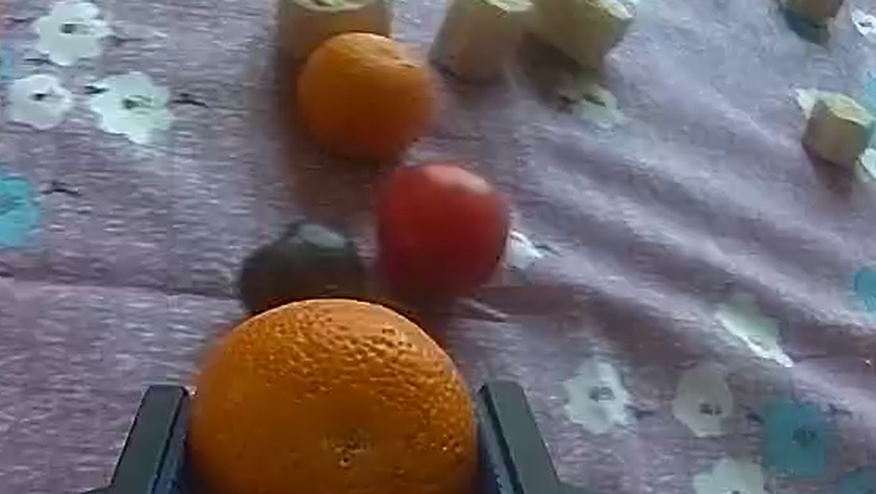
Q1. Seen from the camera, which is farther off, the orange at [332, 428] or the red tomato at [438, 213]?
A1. It's the red tomato.

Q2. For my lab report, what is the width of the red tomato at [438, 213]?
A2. It measures about 3.1 centimetres.

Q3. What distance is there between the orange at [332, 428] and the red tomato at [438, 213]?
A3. Around 12.5 centimetres, point to point.

